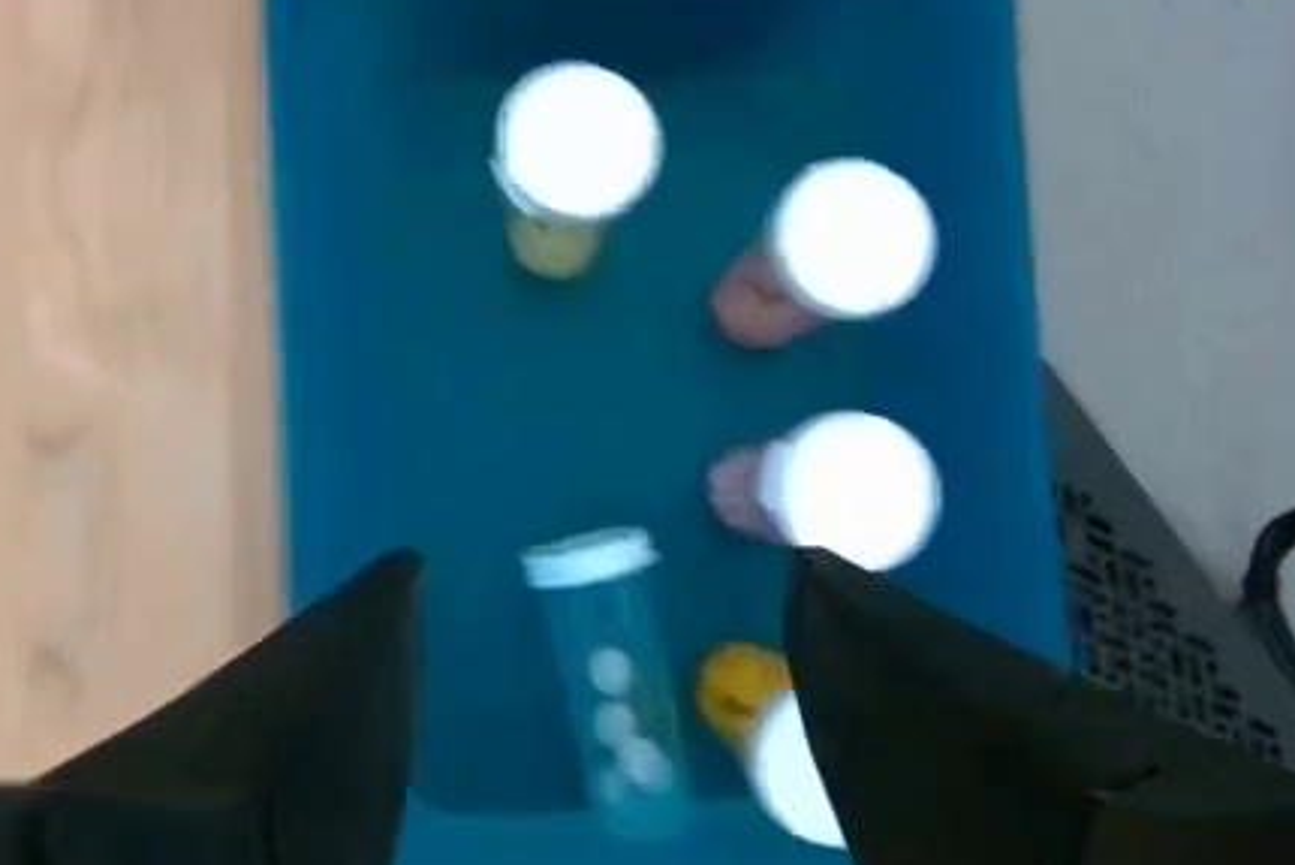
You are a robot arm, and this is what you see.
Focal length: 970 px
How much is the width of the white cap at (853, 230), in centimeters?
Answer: 2.7 cm, roughly.
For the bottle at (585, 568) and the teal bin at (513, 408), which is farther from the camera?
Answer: The teal bin lies farther out.
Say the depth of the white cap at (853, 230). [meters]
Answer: Approximately 0.162 m.
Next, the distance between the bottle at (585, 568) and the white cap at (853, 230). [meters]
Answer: About 0.081 m.
